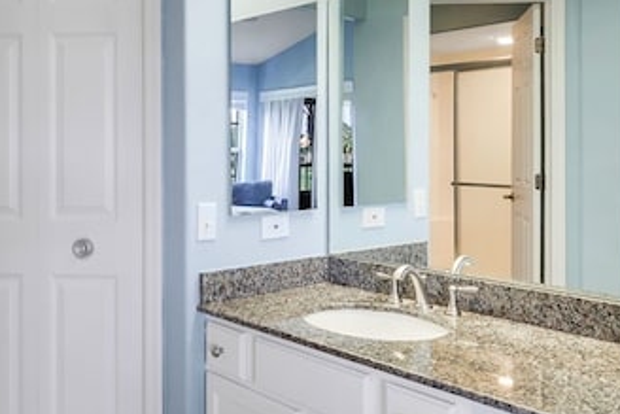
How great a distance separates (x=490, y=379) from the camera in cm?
140

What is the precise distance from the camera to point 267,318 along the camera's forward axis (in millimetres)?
1870

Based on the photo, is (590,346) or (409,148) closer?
(590,346)

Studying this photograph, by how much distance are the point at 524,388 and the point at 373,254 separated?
97cm

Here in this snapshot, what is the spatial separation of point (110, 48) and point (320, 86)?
0.77 meters

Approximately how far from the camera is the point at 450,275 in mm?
2027

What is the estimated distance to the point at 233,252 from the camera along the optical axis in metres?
2.12

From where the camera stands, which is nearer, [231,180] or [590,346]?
[590,346]

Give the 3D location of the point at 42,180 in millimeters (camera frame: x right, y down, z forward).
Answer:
(-911, -90, 2105)

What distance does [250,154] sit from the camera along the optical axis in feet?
7.01

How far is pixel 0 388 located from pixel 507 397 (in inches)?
67.0

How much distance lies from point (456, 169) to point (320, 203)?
53 cm

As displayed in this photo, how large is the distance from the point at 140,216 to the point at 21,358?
64cm

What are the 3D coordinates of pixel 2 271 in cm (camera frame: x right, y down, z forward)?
(-105, 22, 213)

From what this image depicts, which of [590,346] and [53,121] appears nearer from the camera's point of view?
[590,346]

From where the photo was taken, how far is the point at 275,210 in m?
2.22

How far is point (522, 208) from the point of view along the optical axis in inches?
73.5

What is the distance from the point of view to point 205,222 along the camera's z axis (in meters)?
2.04

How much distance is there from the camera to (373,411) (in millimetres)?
1544

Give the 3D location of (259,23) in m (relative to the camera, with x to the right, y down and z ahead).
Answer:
(-0.17, -0.63, 2.14)

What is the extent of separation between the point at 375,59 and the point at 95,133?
1010 mm
